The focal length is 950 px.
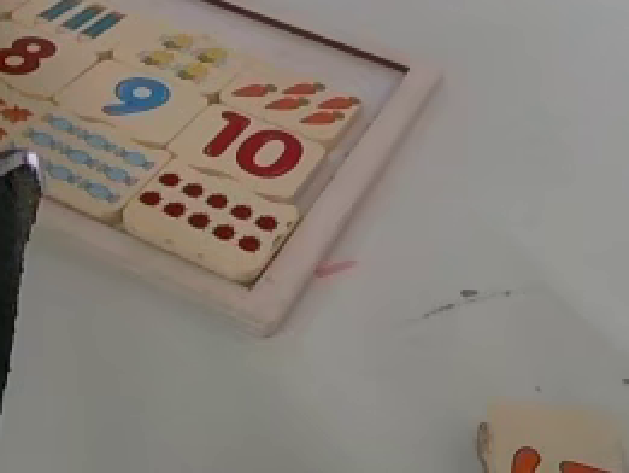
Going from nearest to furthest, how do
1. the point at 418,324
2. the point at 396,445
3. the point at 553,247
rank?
the point at 396,445 → the point at 418,324 → the point at 553,247

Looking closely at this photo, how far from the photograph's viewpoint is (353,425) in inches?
7.57

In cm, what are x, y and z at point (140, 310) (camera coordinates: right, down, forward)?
(-3.8, 1.6, 20.6)

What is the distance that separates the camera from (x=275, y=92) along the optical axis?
0.27m

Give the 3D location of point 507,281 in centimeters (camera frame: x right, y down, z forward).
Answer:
(4.6, 1.0, 23.1)

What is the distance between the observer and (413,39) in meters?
0.31

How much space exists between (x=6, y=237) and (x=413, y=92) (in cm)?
20.4

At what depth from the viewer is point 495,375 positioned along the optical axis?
0.21 m

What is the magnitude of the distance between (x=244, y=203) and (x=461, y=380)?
65mm

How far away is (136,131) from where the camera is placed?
0.794 ft

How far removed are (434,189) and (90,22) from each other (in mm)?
115

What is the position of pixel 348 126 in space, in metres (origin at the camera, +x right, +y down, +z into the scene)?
(0.009, -0.031, 0.263)

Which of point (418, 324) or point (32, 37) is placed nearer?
point (418, 324)

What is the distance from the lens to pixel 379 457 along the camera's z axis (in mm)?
188

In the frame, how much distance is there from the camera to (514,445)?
189 mm

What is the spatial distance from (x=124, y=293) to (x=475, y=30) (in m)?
0.17

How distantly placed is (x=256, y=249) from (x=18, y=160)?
4.85 inches

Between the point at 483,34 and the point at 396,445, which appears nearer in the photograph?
the point at 396,445

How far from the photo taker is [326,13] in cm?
31.6

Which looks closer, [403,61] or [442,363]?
[442,363]

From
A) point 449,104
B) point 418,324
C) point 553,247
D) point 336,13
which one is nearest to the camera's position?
point 418,324

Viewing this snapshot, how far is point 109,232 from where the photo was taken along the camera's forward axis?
21.7 cm
